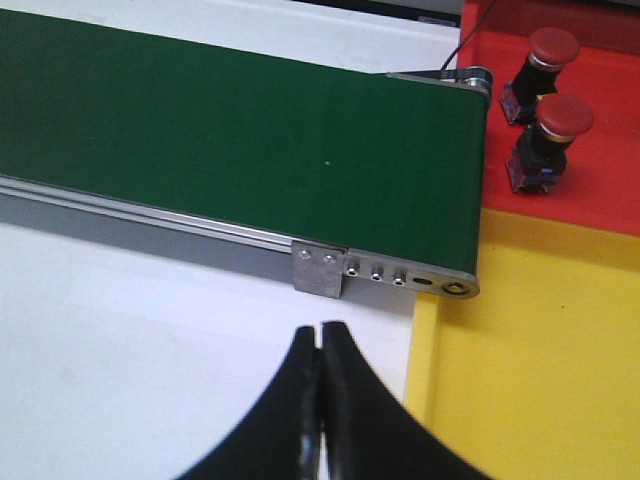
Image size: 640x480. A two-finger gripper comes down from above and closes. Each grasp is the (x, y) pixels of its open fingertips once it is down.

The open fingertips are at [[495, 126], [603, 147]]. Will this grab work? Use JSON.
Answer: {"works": true}

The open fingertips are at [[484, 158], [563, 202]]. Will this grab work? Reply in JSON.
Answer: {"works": false, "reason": "misses"}

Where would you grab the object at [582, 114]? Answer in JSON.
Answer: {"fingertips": [[509, 123], [587, 160]]}

